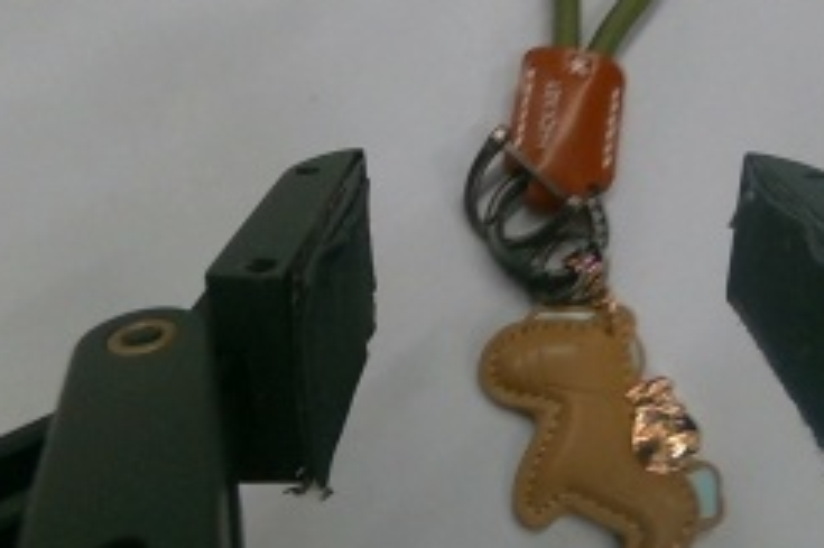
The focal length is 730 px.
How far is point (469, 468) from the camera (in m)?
0.146
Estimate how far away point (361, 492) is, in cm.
14.1
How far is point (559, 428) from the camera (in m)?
0.146
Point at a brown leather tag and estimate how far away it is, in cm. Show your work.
Pixel: (570, 82)
Edges: (516, 114), (616, 127)
Size in pixels = √((616 − 516)² + (127 − 114)²) = 101 px
Real size ≈ 2.3 cm
Depth = focal length × real size ÷ size in pixels = 730 × 2.3 ÷ 101 = 16.6 cm
